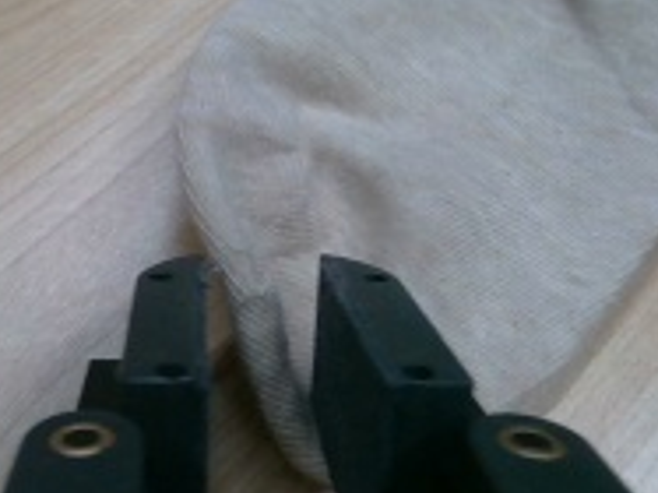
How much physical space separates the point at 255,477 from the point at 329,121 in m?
0.064

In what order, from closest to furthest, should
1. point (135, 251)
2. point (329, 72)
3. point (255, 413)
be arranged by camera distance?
point (255, 413)
point (135, 251)
point (329, 72)

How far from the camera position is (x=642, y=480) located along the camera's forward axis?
130 mm

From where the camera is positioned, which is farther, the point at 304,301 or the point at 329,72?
the point at 329,72

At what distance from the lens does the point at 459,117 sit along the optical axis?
0.486 feet

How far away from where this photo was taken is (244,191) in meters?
0.120

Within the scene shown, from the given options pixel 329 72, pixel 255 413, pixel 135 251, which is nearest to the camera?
pixel 255 413

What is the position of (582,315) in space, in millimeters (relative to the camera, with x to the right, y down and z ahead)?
(40, 11, 132)

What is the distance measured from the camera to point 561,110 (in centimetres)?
15.7

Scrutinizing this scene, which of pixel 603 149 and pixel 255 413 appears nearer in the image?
pixel 255 413

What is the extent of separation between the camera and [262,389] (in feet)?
0.326

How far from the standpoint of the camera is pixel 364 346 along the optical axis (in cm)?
7.9

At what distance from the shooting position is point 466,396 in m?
0.075

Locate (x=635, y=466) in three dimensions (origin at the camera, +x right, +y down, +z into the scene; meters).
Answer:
(0.048, 0.035, 0.131)

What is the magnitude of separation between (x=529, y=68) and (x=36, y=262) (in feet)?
0.338

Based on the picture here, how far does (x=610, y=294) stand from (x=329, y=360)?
0.065 meters

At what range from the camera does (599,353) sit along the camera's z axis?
0.451 ft

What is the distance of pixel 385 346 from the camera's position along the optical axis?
7.9 centimetres

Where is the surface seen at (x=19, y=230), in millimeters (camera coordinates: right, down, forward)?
(-51, -3, 120)

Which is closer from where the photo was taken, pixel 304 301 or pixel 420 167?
pixel 304 301

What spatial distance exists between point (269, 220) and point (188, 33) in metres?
0.055

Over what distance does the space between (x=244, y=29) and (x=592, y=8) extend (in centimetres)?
7.9

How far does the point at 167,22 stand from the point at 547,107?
0.075 m
